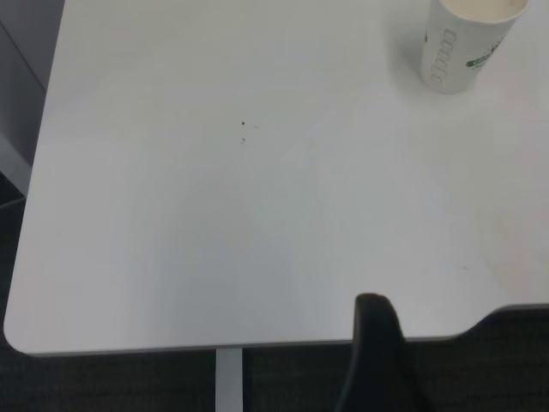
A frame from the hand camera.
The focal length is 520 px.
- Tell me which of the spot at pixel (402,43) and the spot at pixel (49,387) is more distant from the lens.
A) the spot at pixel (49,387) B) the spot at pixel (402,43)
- A
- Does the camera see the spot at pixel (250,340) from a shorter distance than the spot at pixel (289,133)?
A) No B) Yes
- B
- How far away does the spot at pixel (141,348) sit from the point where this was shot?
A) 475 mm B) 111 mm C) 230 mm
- A
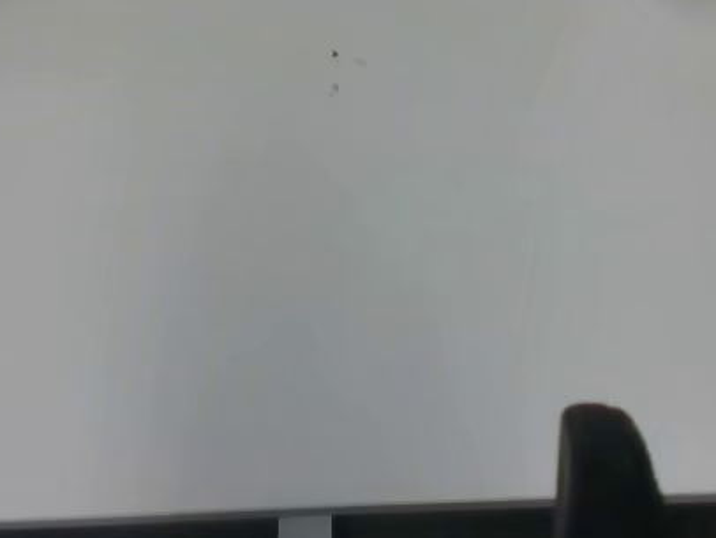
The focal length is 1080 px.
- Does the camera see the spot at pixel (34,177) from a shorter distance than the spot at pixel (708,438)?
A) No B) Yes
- A
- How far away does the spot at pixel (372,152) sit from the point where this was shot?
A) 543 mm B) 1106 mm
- A
